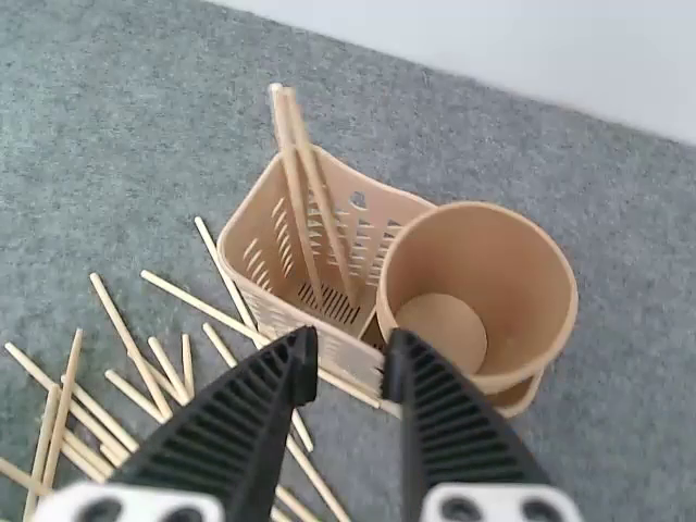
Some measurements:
Q1. Pixel [461, 496] or the basket near [277, 256]: which one is nearer the camera?
A1. pixel [461, 496]

Q2. Pixel [449, 226] or pixel [589, 458]: which one is nearer the camera?
A2. pixel [449, 226]

Q3. Pixel [425, 72] or pixel [311, 249]: which one is nearer the camera?
A3. pixel [311, 249]

Q4. How far are the basket near [277, 256] and pixel [33, 143] from each other, in centimeters? Just the number.
A4. 25.3

